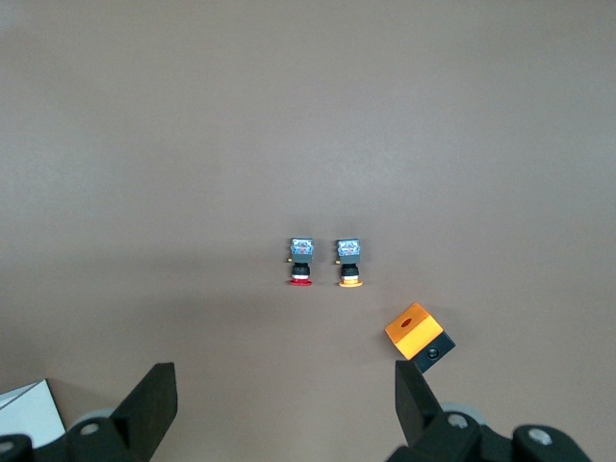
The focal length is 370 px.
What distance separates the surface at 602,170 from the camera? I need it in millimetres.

625 millimetres

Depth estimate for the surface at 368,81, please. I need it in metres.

0.603 metres

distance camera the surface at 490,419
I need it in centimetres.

65.9 centimetres

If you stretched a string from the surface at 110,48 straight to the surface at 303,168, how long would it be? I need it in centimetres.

36.4 centimetres

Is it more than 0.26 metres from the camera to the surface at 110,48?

Yes

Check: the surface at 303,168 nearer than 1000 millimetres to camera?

Yes

